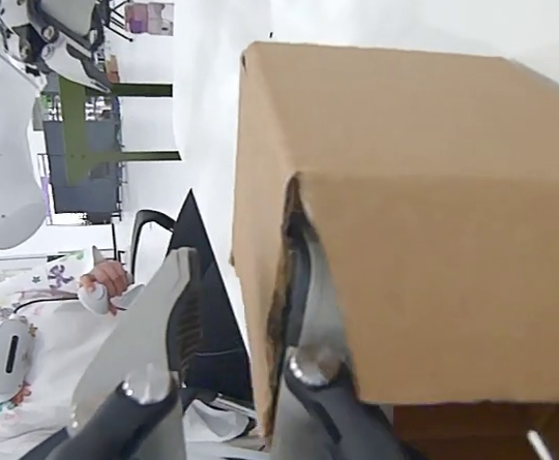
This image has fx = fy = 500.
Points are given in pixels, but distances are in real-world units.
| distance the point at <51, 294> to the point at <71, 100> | 40.4 centimetres |
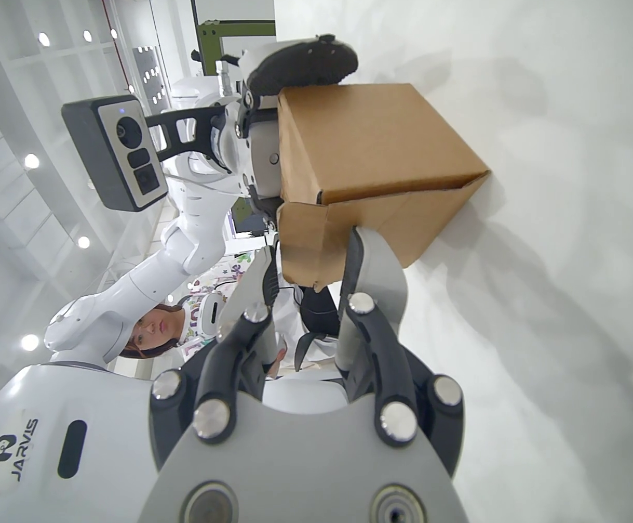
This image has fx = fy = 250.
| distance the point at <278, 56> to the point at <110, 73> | 696.1 centimetres |
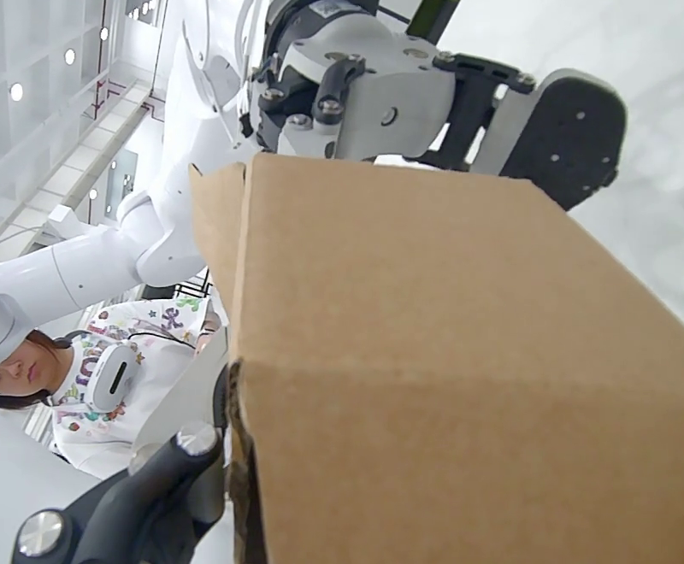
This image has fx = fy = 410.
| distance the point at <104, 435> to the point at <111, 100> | 655.0 centimetres |
